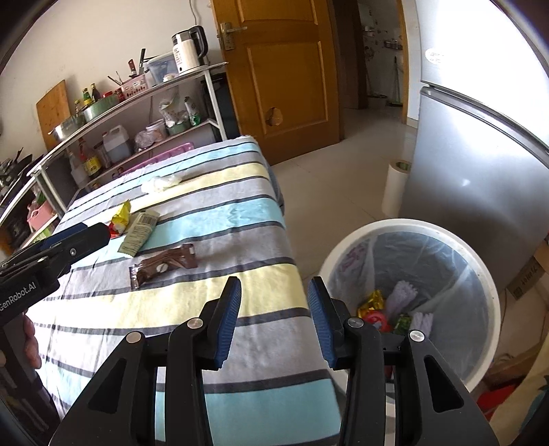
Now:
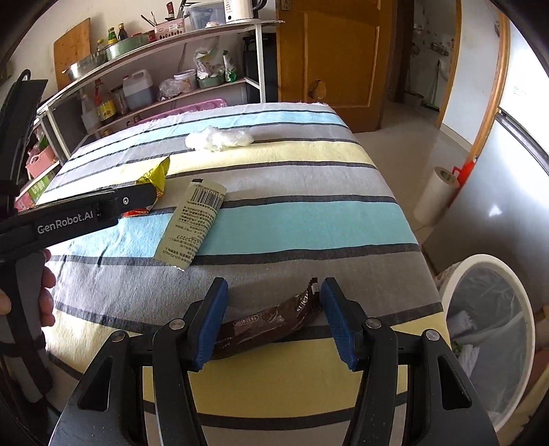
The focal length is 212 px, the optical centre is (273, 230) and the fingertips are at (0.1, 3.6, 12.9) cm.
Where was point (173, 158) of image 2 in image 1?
[136, 201]
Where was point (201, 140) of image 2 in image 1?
[151, 186]
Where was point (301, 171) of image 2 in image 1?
[204, 193]
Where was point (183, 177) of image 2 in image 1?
[140, 212]
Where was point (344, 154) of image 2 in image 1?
[239, 174]
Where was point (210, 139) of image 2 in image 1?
[155, 184]
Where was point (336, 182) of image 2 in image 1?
[224, 195]
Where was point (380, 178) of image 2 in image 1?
[263, 183]
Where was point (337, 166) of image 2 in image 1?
[230, 184]
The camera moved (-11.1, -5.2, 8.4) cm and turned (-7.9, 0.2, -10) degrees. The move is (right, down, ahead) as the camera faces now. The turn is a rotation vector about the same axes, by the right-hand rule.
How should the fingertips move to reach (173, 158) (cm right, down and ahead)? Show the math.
Same point in image 1: (136, 201)
Lens distortion: too large to triangulate
Estimated depth: about 22.4 cm
Right of the camera: about -12.0 cm
Down from the camera: about -8.7 cm
From the fingertips = (right, down, depth) - fingertips = (-12.0, -8.7, 22.4) - (0.1, 3.6, 12.9) = (-12.1, -12.3, 9.5) cm
Between the fingers? no
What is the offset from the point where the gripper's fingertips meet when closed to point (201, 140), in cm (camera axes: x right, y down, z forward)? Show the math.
Same point in image 1: (151, 186)
Lens distortion: too large to triangulate
Estimated depth: about 21.0 cm
Right of the camera: about -7.9 cm
Down from the camera: about -10.0 cm
From the fingertips = (right, down, depth) - fingertips = (-7.9, -10.0, 21.0) - (0.1, 3.6, 12.9) = (-8.0, -13.6, 8.1) cm
Between the fingers? no
